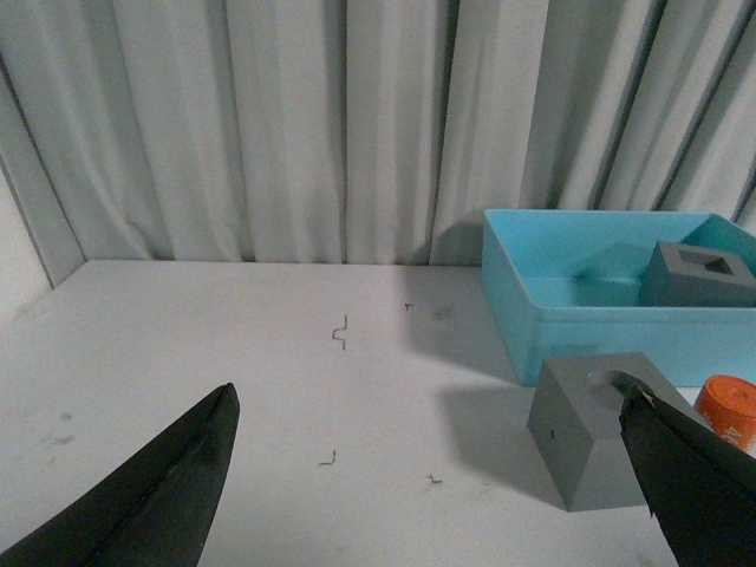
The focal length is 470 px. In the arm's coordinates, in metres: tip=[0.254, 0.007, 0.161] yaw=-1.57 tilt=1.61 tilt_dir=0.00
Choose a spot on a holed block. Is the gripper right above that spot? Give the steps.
Holed block: at (586, 432)
Spot straight below the gripper: below the image
Gap right in the image ~ 0.142 m
Gap up in the image ~ 0.160 m
Image right, in the arm's axes = (cos(yaw), sin(yaw)) = (cos(-1.57), sin(-1.57)) = (0.001, -1.000)
Image up, in the arm's axes = (-sin(yaw), cos(yaw)) = (1.000, 0.001)
Move = gap right * image right + gap up * image up = 0.142 * (0.001, -1.000) + 0.160 * (1.000, 0.001) = (0.160, -0.142) m
Goal = tip + move = (0.254, 0.007) + (0.160, -0.142) = (0.414, -0.135) m
Distance to move = sqrt(0.160**2 + (-0.142)**2) = 0.214 m
Lined up (within 0.02 m)? 0.214 >= 0.02, so no
